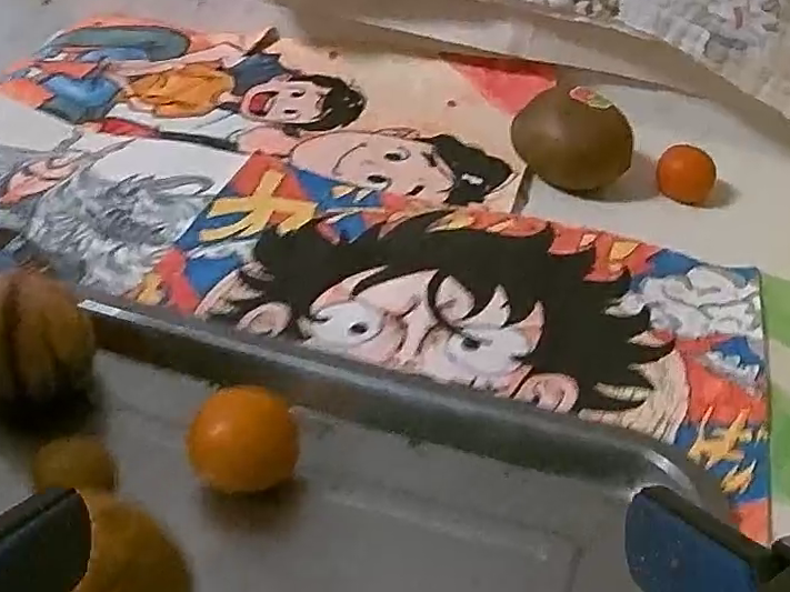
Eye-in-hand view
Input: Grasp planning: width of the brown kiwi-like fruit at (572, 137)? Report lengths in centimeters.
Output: 6.1 centimetres.
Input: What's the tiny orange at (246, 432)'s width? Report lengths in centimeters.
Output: 3.5 centimetres.
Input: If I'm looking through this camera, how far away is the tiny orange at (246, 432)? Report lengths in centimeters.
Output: 24.9 centimetres.
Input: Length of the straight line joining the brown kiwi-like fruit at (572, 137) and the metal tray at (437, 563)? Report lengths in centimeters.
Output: 25.1 centimetres.
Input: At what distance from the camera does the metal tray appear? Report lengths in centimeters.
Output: 24.2 centimetres.
